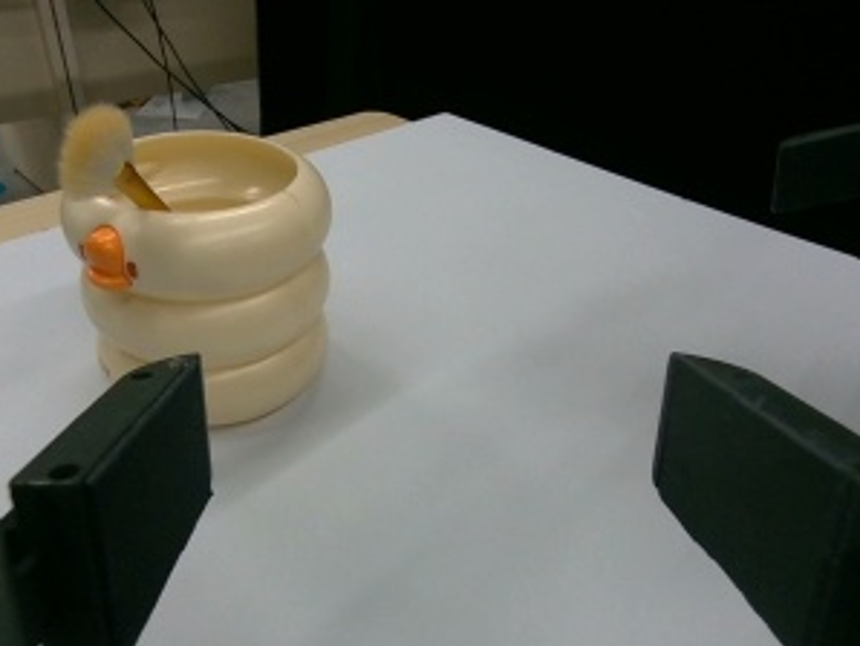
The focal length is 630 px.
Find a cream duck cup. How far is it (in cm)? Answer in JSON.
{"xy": [209, 275], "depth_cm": 21.4}
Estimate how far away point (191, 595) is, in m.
0.21
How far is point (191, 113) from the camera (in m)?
2.16
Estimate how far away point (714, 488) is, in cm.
8.6
